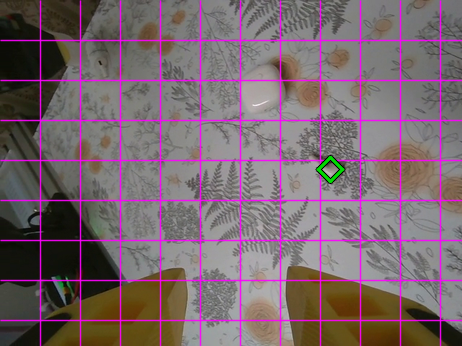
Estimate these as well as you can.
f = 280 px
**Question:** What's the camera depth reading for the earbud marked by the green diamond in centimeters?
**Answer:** 25.1 cm

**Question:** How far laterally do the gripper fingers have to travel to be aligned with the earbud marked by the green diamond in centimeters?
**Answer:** Right by 8.7 cm

